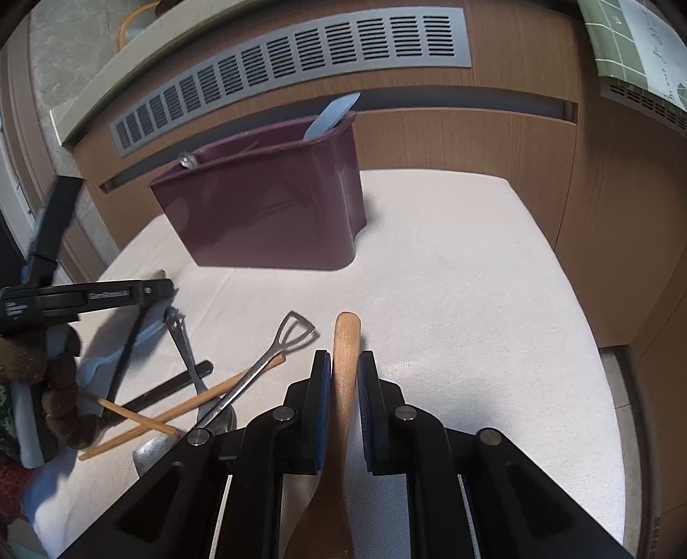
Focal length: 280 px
<question>Of the pale blue utensil at <331, 116> and the spot at pixel <440, 168>, which is a longer way from the camera?</question>
<answer>the spot at pixel <440, 168></answer>
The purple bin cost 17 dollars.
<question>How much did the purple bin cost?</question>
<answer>17 dollars</answer>
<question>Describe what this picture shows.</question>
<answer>A black gripper holds a wooden utensil over a white surface, with a purple bin behind it and a pile of assorted utensils and a second black gripper on the left.</answer>
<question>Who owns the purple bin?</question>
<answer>The photo can't tell.</answer>
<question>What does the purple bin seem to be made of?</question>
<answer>The purple bin seems to be made of plastic.</answer>
<question>From the camera, how far is the metal shovel-shaped spoon at <248, 378>?</question>
<answer>15.3 centimetres</answer>
<question>What's the extra depth of the cream table cloth at <458, 297> beyond the wooden spoon at <345, 338>?</question>
<answer>3.8 centimetres</answer>
<question>Compared to the spot at <181, 338>, how much farther from the lens is the grey vent at <299, 61>?</question>
<answer>6.8 centimetres</answer>
